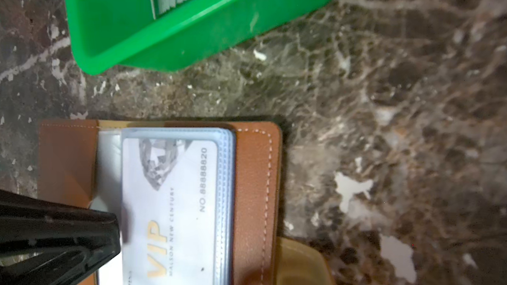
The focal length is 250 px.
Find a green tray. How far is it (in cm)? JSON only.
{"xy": [114, 19], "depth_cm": 10.1}
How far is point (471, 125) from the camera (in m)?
0.07
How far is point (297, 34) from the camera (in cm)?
9.3
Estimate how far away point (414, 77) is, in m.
0.08
